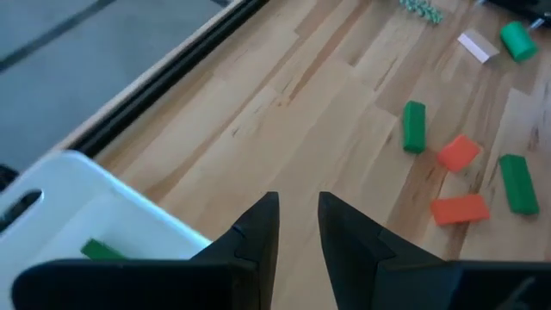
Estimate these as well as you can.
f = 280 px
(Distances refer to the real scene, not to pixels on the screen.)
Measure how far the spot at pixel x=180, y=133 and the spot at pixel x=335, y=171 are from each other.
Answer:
Roughly 0.197 metres in a straight line.
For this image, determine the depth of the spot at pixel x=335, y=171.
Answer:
Around 0.346 metres.
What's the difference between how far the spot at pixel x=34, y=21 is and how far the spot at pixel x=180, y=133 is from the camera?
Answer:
Roughly 1.109 metres.
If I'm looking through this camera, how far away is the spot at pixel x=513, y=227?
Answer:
It's about 0.339 metres away.
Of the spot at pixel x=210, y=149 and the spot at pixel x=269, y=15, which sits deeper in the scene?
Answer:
The more distant is the spot at pixel x=269, y=15.
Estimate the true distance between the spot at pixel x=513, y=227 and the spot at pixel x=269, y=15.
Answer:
approx 0.458 metres
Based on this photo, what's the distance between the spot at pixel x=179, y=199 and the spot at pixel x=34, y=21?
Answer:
The distance is about 1.803 metres.
